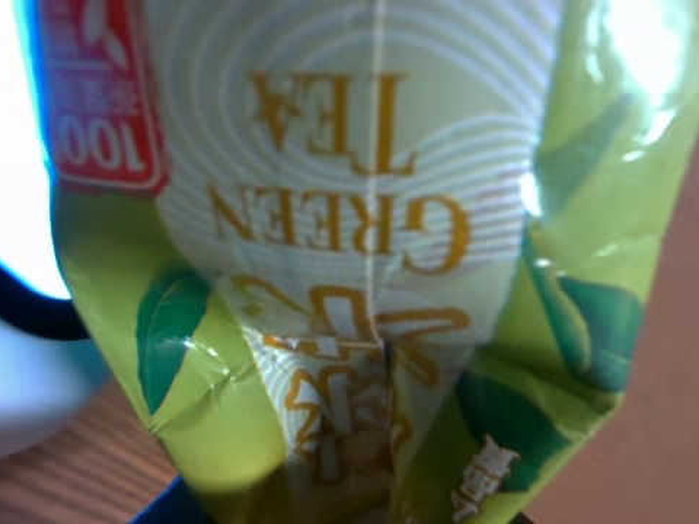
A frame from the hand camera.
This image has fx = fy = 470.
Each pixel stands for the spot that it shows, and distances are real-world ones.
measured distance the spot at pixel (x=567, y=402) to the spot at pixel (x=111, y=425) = 14.6 cm
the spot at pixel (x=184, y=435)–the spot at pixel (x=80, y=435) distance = 10.9 cm
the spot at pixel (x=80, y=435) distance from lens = 14.3 cm
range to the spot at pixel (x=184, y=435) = 5.9 cm
